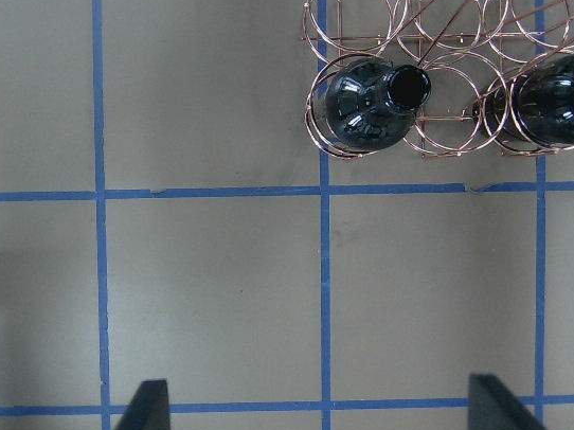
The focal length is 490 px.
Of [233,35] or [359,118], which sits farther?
[233,35]

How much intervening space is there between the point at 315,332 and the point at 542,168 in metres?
0.306

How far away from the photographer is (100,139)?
530 millimetres

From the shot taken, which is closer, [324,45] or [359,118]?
[359,118]

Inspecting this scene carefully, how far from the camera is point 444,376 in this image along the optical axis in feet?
1.806

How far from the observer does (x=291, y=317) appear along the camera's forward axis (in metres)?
0.544

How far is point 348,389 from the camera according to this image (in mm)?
549

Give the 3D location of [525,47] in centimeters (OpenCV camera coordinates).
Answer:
(25.9, -18.2, 53.5)

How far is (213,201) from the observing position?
535 millimetres

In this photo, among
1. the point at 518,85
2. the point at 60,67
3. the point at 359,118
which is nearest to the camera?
the point at 359,118

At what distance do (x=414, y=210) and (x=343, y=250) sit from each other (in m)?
0.089

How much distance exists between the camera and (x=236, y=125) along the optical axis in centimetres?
53.2

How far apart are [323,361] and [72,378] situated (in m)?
0.278

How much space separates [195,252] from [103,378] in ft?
0.568

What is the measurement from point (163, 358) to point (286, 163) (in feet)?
0.831

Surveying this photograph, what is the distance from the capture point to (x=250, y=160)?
0.534 metres

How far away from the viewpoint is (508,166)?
1.773ft

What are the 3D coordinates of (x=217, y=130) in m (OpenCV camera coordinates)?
(-0.075, -0.091, 0.531)

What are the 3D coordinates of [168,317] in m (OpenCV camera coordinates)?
(-0.130, 0.112, 0.541)

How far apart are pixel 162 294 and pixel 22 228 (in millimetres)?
169

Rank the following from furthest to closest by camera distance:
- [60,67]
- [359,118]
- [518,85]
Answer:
[60,67], [518,85], [359,118]

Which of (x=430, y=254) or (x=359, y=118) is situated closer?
(x=359, y=118)

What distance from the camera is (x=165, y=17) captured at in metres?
0.524
